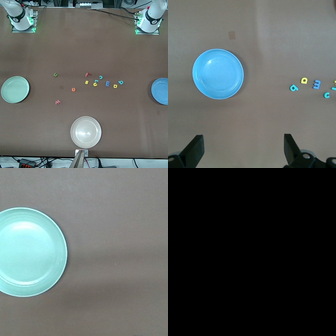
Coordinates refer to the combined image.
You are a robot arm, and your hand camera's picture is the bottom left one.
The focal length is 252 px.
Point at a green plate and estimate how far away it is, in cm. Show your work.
Pixel: (21, 252)
Endpoints: (21, 207), (21, 296)
Apparent span = 296 - 207 = 89 px
Physical span ~ 19.7 cm
Depth = focal length * physical span / apparent span = 252 * 19.7 / 89 = 55.8 cm
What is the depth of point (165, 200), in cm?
54.9
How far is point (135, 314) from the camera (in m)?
0.584
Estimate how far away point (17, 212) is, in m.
0.548
